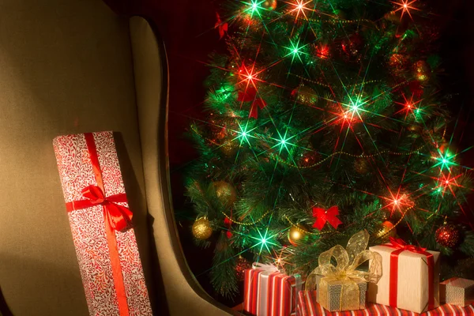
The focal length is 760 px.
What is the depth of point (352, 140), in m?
2.409
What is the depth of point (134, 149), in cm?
197.3
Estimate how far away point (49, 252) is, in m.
1.804
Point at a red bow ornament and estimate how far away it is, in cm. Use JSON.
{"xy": [253, 99], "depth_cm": 237.8}
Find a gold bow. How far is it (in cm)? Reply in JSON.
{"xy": [345, 271], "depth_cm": 217.7}
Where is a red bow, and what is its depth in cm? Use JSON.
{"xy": [107, 204], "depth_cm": 185.9}
